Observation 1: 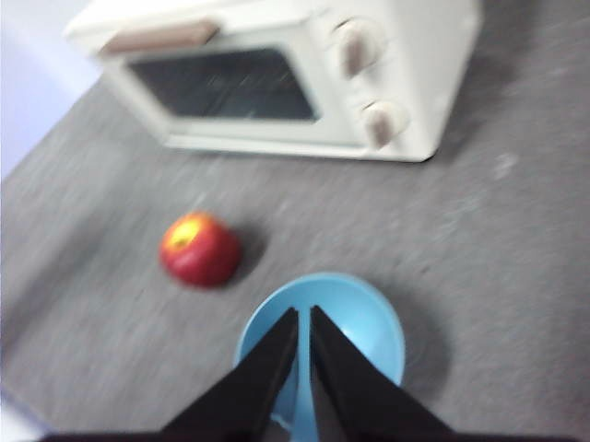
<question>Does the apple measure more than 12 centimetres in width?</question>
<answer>no</answer>
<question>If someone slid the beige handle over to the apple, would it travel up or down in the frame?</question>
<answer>down</answer>
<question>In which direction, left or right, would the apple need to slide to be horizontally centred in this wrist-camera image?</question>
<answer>right</answer>
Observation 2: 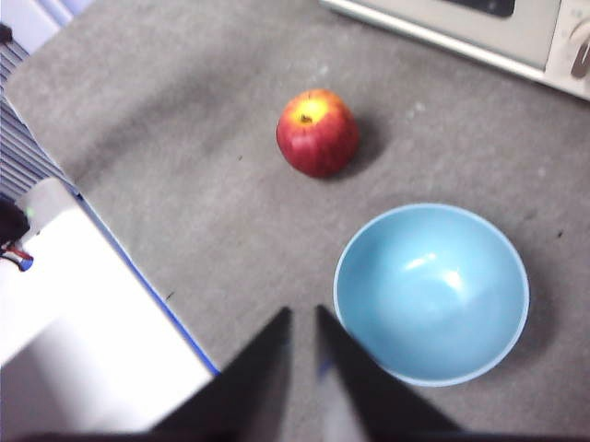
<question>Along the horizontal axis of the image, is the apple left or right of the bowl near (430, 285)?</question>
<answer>left</answer>
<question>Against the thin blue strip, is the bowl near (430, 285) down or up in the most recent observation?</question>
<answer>down</answer>
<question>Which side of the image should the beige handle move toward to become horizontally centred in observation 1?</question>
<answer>right</answer>
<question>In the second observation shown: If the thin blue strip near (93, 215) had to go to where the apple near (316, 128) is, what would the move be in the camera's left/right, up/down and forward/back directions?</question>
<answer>right by 25.1 centimetres / up by 7.3 centimetres / back by 12.7 centimetres</answer>
